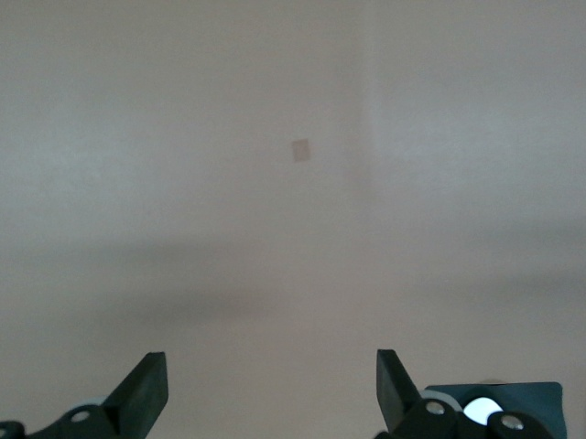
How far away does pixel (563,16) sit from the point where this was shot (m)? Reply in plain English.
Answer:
0.477 m or so.
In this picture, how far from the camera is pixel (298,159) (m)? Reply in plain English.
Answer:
Around 0.500 m.
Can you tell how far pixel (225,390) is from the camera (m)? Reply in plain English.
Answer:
0.532 m or so.
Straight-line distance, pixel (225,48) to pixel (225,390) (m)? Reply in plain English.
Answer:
It comes to 0.497 m.
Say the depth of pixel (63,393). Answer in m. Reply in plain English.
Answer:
It's 0.534 m away.
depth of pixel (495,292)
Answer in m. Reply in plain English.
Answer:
Around 0.513 m.
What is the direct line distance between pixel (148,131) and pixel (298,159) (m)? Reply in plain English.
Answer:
Best guess: 0.216 m.
